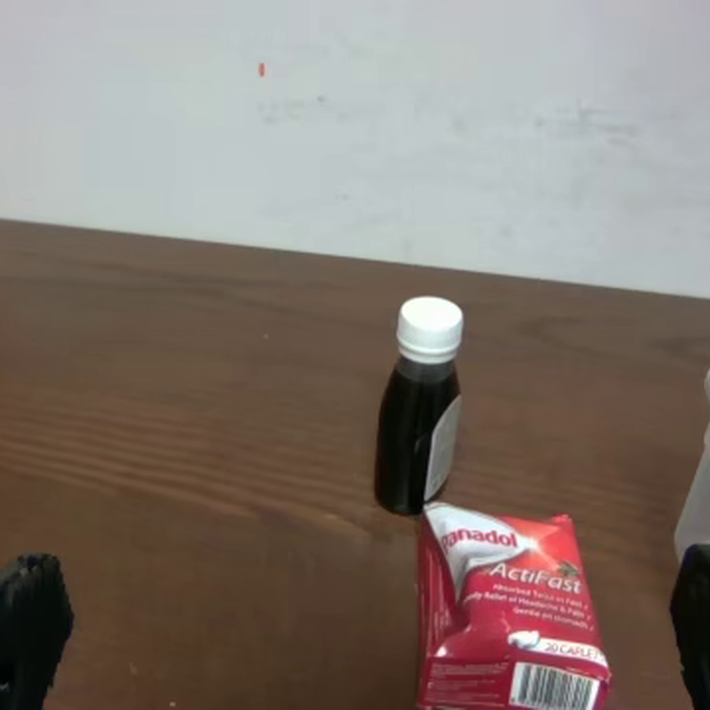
**If this photo were mirrored left to right, would the packet at pixel [511, 639] end up on the right half?
[A] no [B] yes**
[A] no

**Scanning the photo from top to bottom, do you reach the bottle at pixel [419, 417] before the packet at pixel [511, 639]?
[A] yes [B] no**
[A] yes

